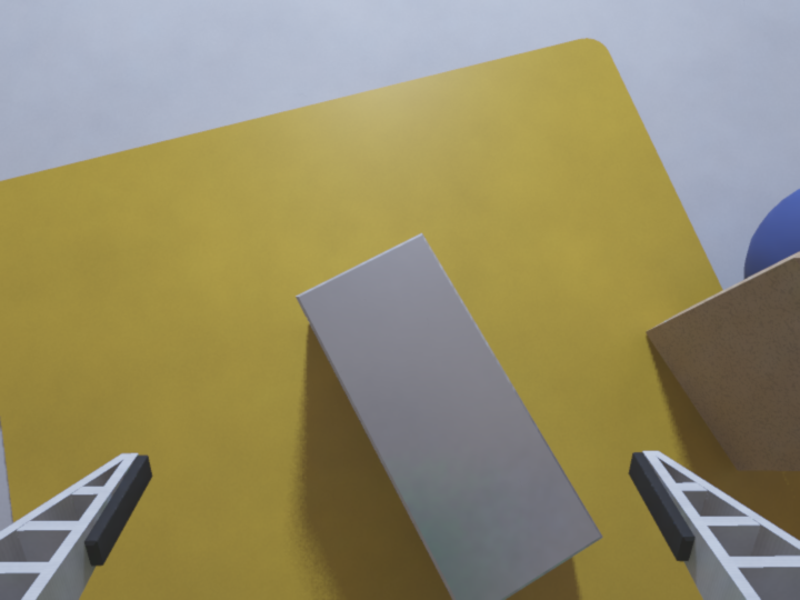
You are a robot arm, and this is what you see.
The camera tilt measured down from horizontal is 74 deg.
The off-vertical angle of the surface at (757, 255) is 5 deg.
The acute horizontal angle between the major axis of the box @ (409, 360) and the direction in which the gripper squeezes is 62 deg.
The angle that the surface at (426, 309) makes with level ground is 0 deg.
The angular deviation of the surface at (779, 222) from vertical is 12 deg.
